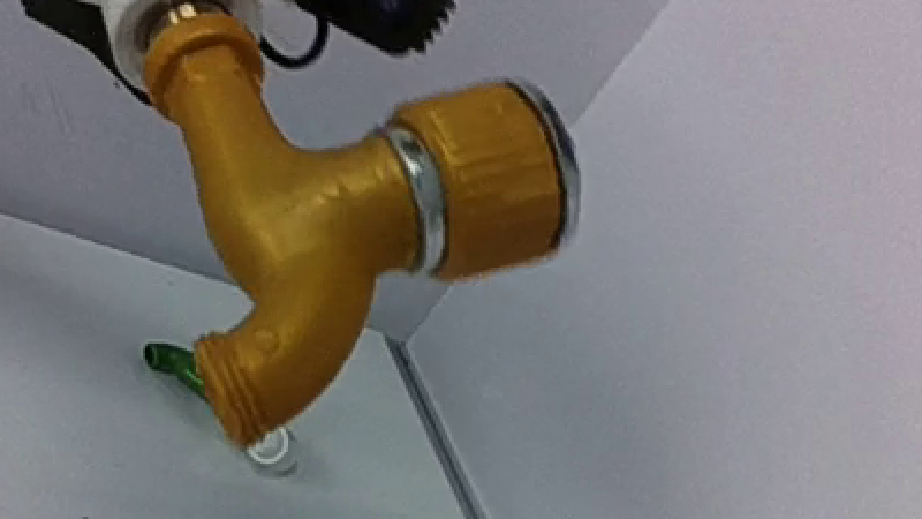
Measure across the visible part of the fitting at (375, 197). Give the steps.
Physical span ≈ 6.9 cm
Edge pixels: (207, 227), (573, 162)
Apparent span = √((573 - 207)² + (227 - 162)²) = 372 px
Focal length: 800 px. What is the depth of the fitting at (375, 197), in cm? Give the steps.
Distance from the camera = focal length · physical span / apparent span = 800 · 6.9 / 372 = 14.8 cm
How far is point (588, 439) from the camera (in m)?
0.727
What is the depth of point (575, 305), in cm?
78.3
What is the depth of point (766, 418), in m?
0.591
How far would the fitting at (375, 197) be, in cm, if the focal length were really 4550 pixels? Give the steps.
Distance from the camera = focal length · physical span / apparent span = 4550 · 6.9 / 372 = 84.4 cm
